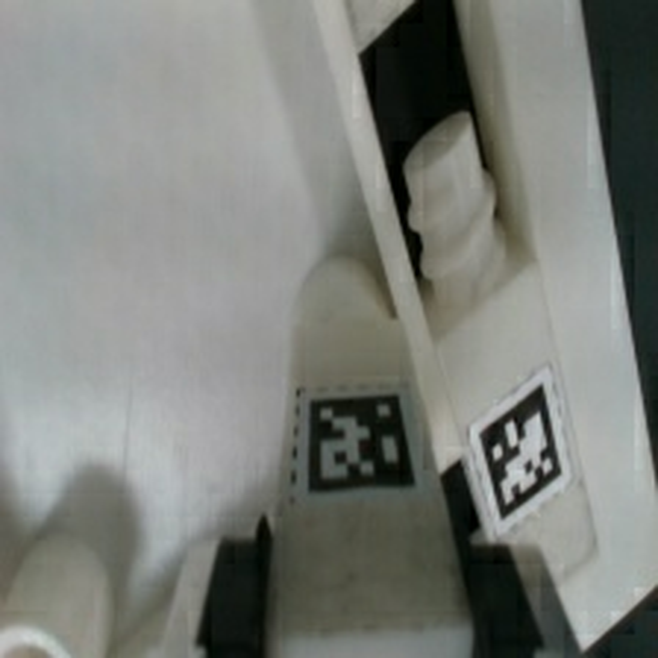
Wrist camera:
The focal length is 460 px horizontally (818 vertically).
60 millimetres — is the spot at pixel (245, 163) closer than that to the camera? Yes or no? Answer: No.
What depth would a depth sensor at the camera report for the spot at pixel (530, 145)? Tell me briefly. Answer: 117 millimetres, roughly.
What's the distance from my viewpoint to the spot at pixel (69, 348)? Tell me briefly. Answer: Roughly 149 millimetres from the viewpoint.
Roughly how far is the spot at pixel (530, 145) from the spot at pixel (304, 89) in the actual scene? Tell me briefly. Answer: Straight line: 62 millimetres.
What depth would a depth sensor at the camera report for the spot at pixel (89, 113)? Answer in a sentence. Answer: The depth is 134 millimetres.
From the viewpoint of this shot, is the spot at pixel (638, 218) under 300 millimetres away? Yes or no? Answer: Yes.
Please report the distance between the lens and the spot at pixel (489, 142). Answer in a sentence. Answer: It's about 137 millimetres away.
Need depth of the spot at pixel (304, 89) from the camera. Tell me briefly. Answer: About 136 millimetres.
